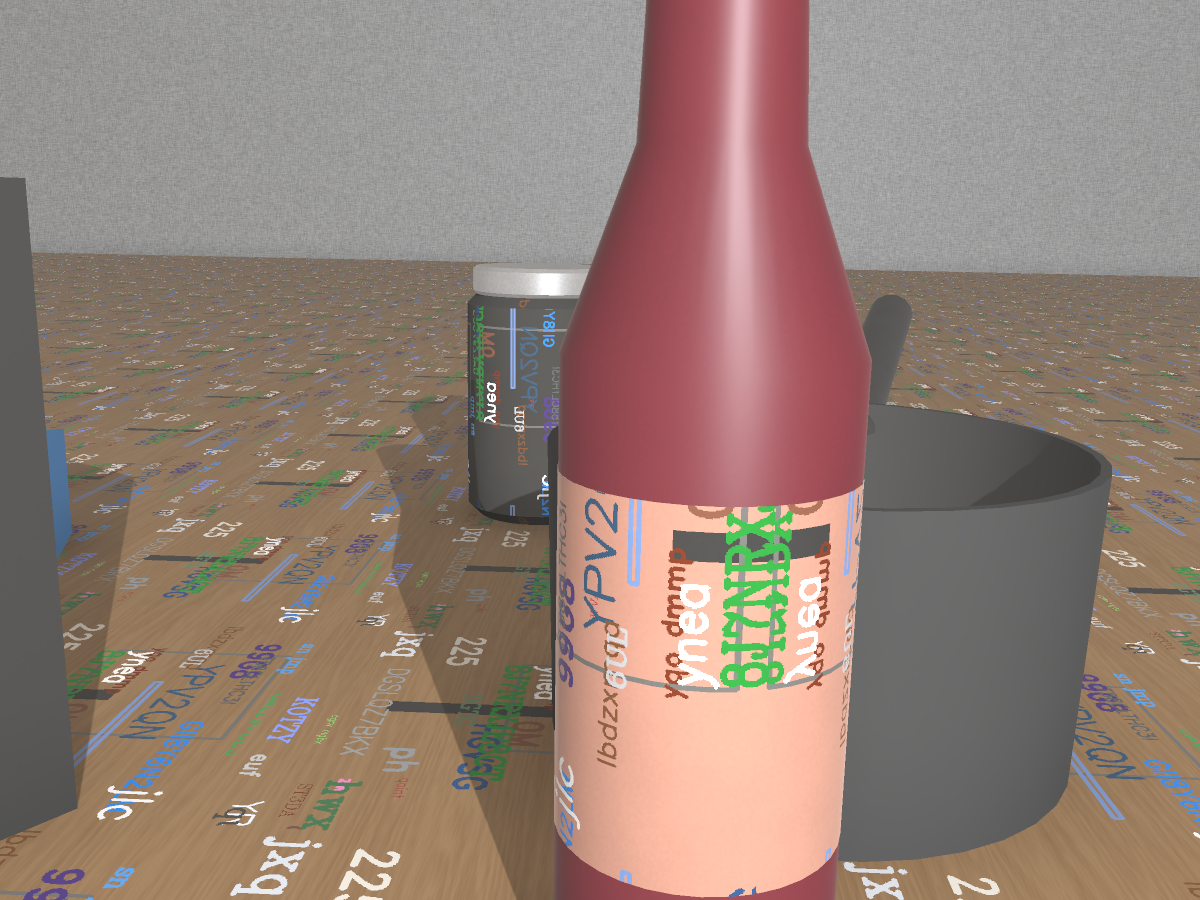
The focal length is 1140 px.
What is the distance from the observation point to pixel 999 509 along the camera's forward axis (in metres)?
0.280

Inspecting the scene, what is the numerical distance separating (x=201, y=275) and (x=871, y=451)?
2.502 metres

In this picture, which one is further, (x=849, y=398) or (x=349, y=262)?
(x=349, y=262)

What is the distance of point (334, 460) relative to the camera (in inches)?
29.65

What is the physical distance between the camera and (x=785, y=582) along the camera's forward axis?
0.661 feet

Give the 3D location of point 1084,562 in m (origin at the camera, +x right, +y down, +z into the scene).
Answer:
(0.131, 0.030, 0.307)

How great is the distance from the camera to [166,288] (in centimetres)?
224.3

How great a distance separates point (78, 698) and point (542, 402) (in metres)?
0.273

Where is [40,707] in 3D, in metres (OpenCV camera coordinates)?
(-0.149, 0.068, 0.303)

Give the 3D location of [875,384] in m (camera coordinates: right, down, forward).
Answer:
(0.111, -0.026, 0.460)

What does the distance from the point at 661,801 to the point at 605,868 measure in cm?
2.1

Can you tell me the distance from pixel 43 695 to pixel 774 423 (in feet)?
0.720

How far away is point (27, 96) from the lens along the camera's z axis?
3.594 m

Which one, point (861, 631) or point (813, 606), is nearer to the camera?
point (813, 606)

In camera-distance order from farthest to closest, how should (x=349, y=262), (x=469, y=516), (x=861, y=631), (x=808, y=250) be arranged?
(x=349, y=262) → (x=469, y=516) → (x=861, y=631) → (x=808, y=250)

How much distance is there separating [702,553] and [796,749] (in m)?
0.043

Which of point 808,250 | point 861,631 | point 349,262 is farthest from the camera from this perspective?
point 349,262

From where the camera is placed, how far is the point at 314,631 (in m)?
0.450

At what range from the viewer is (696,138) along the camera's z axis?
0.198m

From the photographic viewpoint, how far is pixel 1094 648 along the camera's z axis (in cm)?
44.7

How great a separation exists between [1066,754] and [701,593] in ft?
0.603

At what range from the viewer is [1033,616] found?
11.56 inches
